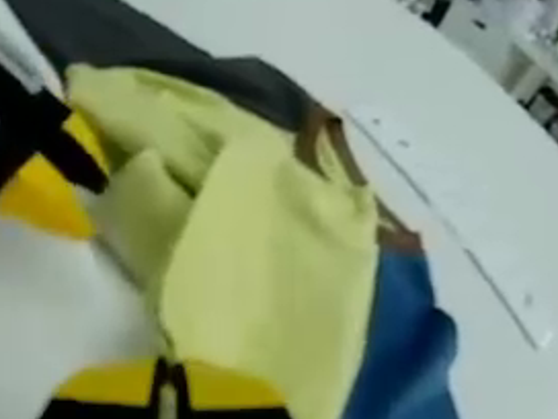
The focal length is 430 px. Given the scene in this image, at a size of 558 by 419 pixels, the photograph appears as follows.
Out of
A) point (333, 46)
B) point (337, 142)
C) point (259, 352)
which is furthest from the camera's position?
point (333, 46)

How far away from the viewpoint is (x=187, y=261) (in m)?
0.177

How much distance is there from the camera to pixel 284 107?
35.3cm

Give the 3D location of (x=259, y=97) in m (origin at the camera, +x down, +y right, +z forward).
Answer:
(-0.091, -0.014, 0.347)

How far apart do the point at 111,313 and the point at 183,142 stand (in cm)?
10.1

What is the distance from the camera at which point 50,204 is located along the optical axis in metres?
0.161

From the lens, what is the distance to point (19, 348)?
6.15 inches

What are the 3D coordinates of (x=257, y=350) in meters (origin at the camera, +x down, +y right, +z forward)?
(0.061, -0.007, 0.182)

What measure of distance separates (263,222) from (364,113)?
264mm

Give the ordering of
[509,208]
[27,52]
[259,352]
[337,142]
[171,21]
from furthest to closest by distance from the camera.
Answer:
[509,208] > [171,21] > [337,142] > [27,52] > [259,352]

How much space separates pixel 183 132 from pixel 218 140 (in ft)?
0.069

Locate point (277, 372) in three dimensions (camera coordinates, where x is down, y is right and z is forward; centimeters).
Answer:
(7.0, 0.3, 17.9)

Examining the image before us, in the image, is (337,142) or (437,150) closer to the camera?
(337,142)

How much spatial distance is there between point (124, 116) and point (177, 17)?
243mm

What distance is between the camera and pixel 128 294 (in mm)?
199

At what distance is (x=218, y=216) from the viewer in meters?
0.196

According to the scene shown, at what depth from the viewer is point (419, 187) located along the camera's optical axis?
0.387 metres

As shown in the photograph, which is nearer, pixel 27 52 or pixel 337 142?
pixel 27 52

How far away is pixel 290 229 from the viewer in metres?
0.220

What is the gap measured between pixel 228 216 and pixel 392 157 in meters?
0.246

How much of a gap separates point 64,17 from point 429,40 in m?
0.728

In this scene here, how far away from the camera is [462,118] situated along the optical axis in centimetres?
57.6
